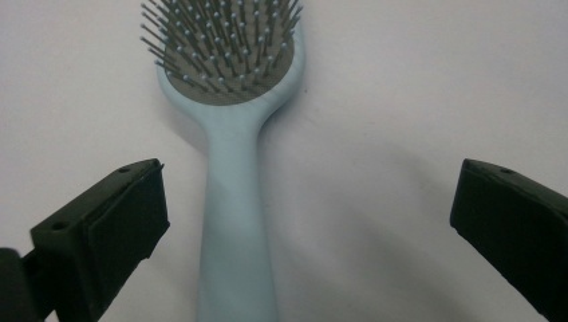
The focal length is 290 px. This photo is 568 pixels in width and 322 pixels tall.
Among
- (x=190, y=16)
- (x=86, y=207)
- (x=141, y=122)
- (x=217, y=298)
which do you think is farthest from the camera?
(x=141, y=122)

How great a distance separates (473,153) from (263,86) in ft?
0.336

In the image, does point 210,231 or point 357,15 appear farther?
point 357,15

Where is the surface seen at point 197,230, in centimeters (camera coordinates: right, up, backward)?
(-3.8, -3.1, -12.9)

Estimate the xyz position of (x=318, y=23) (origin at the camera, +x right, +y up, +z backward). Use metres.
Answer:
(0.020, 0.079, -0.166)

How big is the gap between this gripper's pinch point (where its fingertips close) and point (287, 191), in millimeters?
22

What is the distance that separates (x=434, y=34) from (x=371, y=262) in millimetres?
129

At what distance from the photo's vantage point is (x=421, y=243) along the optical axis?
0.403ft

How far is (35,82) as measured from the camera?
15.9 cm

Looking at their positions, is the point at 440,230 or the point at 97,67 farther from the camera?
the point at 97,67

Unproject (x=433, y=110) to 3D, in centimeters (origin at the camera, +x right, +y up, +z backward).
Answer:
(7.5, 2.5, -14.5)

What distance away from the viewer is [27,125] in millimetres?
150

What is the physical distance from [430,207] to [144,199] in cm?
11.4

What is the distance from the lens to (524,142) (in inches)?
5.39

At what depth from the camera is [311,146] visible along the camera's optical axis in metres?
0.140

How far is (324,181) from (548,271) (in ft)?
0.269

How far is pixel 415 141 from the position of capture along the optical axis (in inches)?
5.47

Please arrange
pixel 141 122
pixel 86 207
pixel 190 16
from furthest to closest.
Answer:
pixel 141 122 → pixel 190 16 → pixel 86 207

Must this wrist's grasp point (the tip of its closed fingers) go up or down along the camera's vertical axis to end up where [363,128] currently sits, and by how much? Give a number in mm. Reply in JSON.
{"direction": "up", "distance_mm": 22}

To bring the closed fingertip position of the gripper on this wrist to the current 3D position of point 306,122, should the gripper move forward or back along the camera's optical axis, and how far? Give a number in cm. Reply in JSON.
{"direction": "forward", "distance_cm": 3.2}

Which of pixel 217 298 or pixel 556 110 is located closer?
pixel 217 298

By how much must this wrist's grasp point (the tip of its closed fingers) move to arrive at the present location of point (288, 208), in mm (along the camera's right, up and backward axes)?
(-7, -15, -17)

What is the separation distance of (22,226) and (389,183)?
0.168 meters

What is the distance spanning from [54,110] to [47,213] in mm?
56

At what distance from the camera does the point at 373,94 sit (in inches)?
5.86

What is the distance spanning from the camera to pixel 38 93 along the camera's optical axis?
6.15 inches

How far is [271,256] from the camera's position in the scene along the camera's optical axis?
12.3 centimetres
